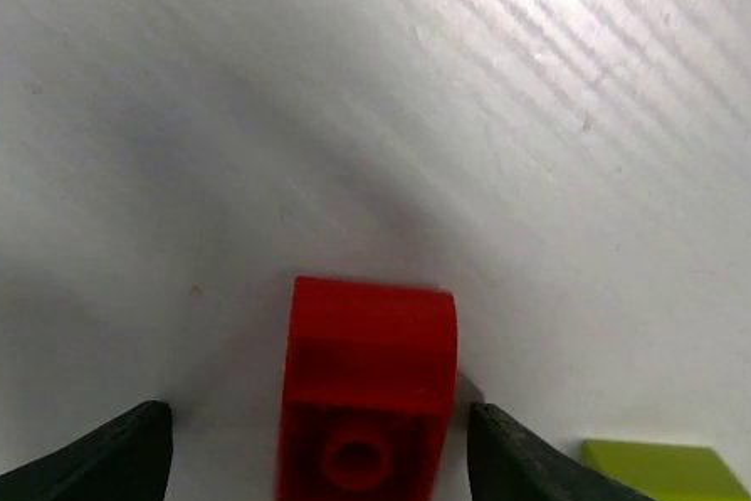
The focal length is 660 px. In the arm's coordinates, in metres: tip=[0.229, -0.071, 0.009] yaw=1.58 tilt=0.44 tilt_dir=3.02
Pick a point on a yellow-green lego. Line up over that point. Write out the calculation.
Yellow-green lego: at (691, 479)
Where the gripper would land: (316, 416)
Gap right in the picture: about 0.082 m
Gap up in the picture: about -0.010 m
Picture right, in the arm's axes = (cos(yaw), sin(yaw)) = (cos(1.58), sin(1.58)) = (-0.009, 1.000)
Picture up, in the arm's axes = (-sin(yaw), cos(yaw)) = (-1.000, -0.009)
Move = gap right * picture right + gap up * picture up = 0.082 * (-0.009, 1.000) + (-0.010) * (-1.000, -0.009) = (0.009, 0.082) m
New position = tip + move = (0.229, -0.071) + (0.009, 0.082) = (0.238, 0.011) m
Length of the move = sqrt(0.009^2 + 0.082^2) = 0.082 m
Lined up already (within 0.02 m)? 0.082 >= 0.02, so no
